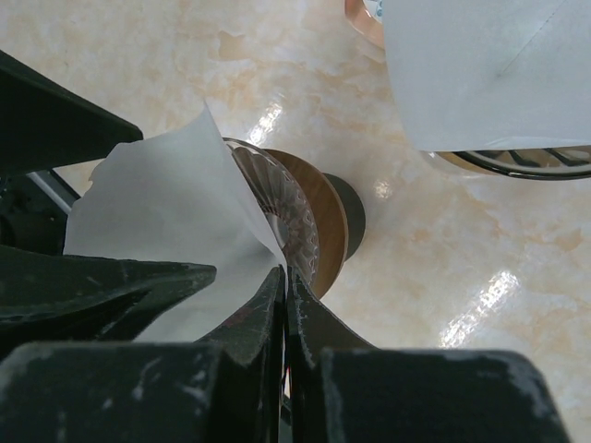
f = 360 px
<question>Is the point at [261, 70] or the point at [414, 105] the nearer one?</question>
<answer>The point at [414, 105]</answer>
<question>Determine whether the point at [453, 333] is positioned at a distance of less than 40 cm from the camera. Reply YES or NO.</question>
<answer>YES</answer>
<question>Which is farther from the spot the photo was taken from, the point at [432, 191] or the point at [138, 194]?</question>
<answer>The point at [432, 191]</answer>
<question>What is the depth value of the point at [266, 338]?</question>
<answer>7.8 cm</answer>
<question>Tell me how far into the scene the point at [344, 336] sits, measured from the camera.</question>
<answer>7.9 cm</answer>
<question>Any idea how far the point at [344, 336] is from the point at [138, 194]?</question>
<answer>10.2 cm</answer>
